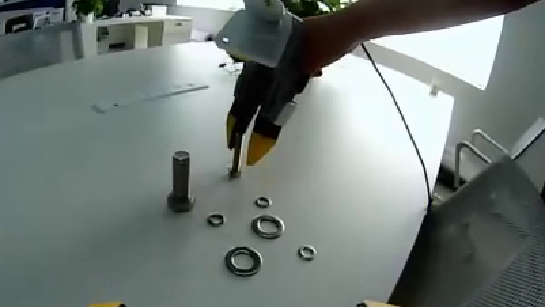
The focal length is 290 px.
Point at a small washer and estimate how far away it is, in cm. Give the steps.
Position in the image: (234, 251)
Edges: (224, 261), (261, 261)
Apparent size = 261 - 224 = 37 px
Real size ≈ 3.6 cm
Depth = focal length × real size / apparent size = 290 × 3.6 / 37 = 28.2 cm
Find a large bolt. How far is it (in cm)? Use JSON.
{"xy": [180, 200], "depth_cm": 32.1}
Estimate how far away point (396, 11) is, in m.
0.234
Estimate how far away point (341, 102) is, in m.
0.755
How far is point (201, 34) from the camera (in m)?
4.232
